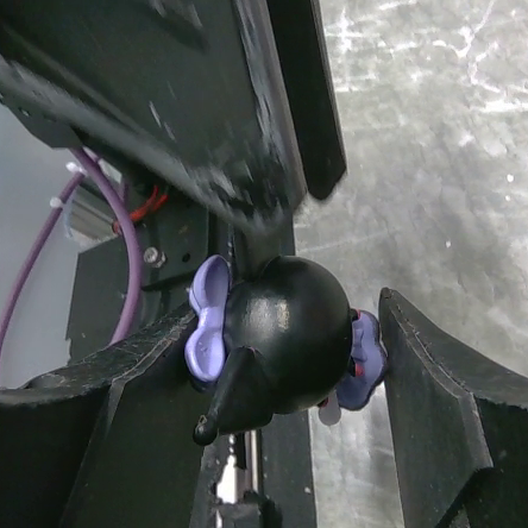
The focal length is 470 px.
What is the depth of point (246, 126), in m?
0.08
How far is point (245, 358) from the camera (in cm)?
9.6
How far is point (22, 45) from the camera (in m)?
0.08
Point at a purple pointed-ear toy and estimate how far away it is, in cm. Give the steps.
Position in the image: (208, 293)
Endpoints: (202, 384), (212, 256)
Span in pixels = √((212 - 202)² + (384 - 256)²) = 128 px
Actual span ≈ 2.8 cm
Depth = focal length × actual span / span in pixels = 470 × 2.8 / 128 = 10.3 cm
